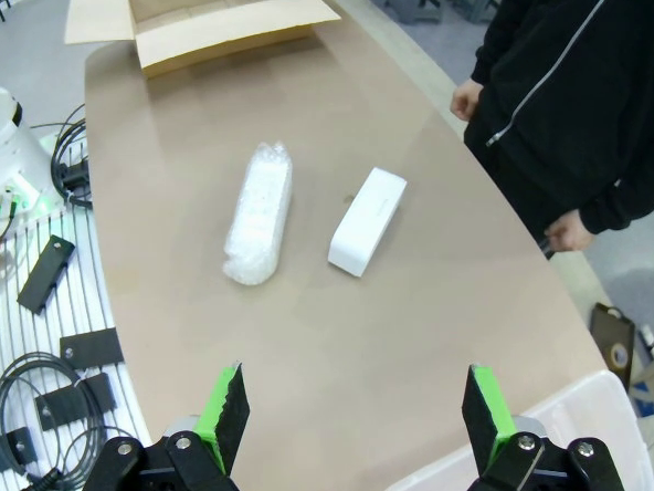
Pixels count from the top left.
When you look at this picture and think about how far things are from the camera, which would you say is nearer, the surface at (x=108, y=286) or the surface at (x=649, y=275)?

The closer one is the surface at (x=108, y=286).

closest to cam between the surface at (x=325, y=95) and the surface at (x=122, y=489)?

The surface at (x=122, y=489) sits closer.

Along the viewing direction, how far away is the surface at (x=419, y=333) in millimetres?

Roughly 484 millimeters from the viewpoint.

What's the camera-distance offset of the surface at (x=456, y=29) beyond the surface at (x=45, y=118) in millimetres?

By about 611 millimeters.

What's the as-the-crow-flies distance from the surface at (x=108, y=286) to the surface at (x=456, y=29) in millimetres?

It's about 2725 millimeters.

Give me the direct distance from the surface at (x=122, y=489) to the surface at (x=325, y=95). I need it in millimetres.

approx 680 millimeters

